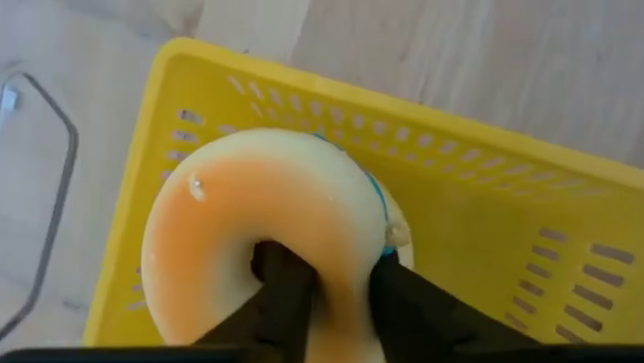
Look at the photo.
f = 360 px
What planar move lines the claw up with the yellow basket seen at x=522, y=222, no forward motion? Tell me briefly.
Answer:
77 millimetres right and 0 millimetres up.
Determine the axial distance between the fingertips and the yellow basket seen at x=522, y=222. Tell me briefly.
Answer:
Looks like 34 millimetres.
The doughnut seen at x=262, y=222 is on the left or the right of the end effector? Tell me briefly.
Answer:
left
